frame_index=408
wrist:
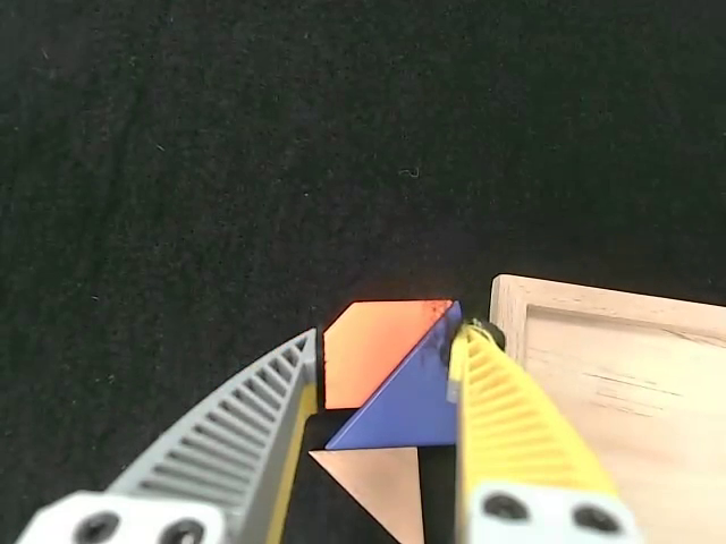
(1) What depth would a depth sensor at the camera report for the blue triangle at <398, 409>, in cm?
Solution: 16.0
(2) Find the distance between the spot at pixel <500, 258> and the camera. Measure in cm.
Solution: 18.5
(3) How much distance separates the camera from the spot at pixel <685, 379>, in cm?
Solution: 17.7
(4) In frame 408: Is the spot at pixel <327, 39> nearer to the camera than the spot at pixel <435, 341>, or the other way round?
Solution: spot at pixel <435, 341>
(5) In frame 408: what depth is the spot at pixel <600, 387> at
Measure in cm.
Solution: 17.4
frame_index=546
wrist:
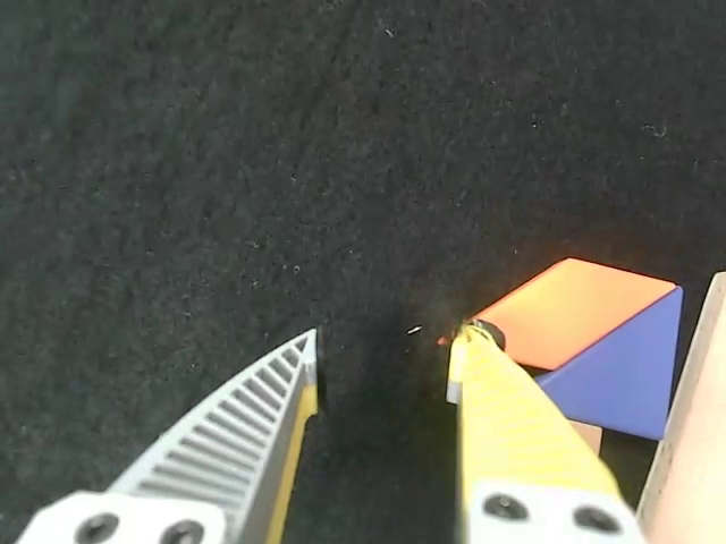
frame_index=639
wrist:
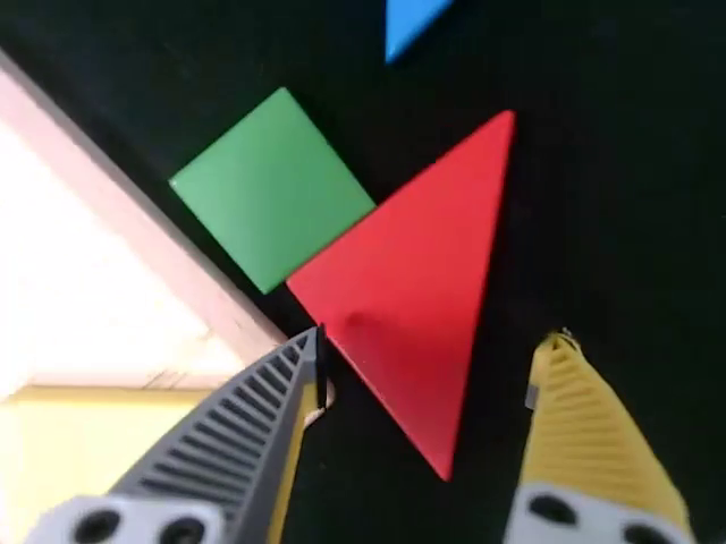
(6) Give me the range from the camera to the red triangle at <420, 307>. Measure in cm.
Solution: 12.8
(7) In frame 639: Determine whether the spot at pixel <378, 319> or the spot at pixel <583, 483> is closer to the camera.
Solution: spot at pixel <583, 483>
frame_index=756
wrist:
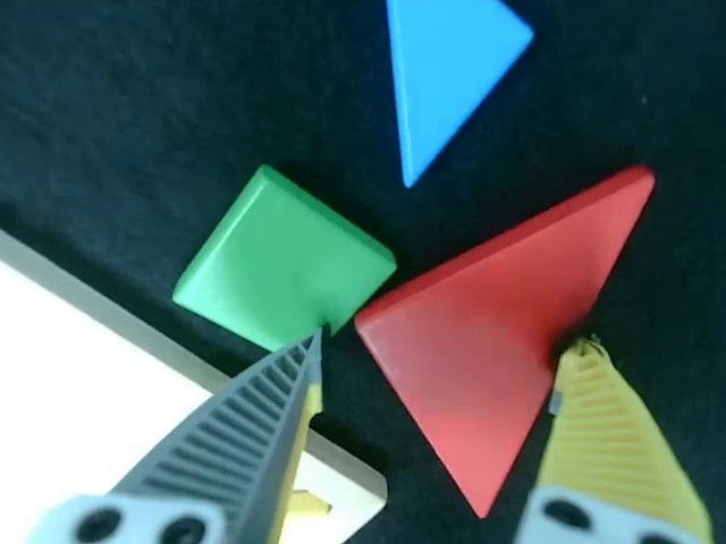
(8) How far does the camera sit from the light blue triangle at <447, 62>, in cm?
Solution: 8.7
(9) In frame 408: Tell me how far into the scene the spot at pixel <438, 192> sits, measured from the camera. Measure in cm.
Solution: 19.0
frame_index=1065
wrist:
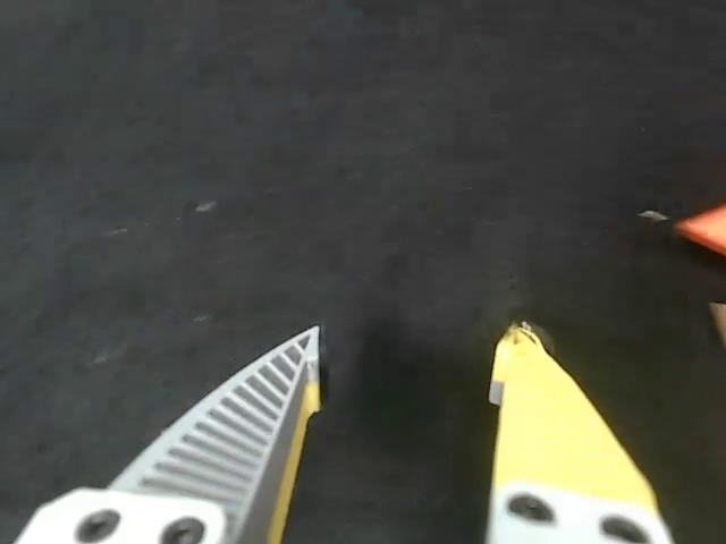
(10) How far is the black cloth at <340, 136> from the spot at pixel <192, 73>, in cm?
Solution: 4.3
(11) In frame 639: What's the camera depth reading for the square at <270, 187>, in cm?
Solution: 12.1
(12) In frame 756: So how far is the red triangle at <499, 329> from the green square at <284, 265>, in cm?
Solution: 4.9
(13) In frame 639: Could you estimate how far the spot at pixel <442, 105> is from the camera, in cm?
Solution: 12.2
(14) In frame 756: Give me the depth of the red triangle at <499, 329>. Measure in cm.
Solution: 11.4
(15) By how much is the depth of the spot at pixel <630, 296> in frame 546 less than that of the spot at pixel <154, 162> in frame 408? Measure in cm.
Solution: 3.5
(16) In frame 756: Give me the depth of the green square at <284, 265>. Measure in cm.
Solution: 10.4
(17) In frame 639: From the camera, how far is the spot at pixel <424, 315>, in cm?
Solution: 12.8
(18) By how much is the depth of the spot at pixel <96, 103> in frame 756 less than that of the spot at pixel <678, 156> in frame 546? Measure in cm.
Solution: 7.3
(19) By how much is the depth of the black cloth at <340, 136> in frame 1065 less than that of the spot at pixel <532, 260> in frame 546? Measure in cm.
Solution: 2.2
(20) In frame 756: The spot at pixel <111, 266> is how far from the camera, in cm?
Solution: 10.9
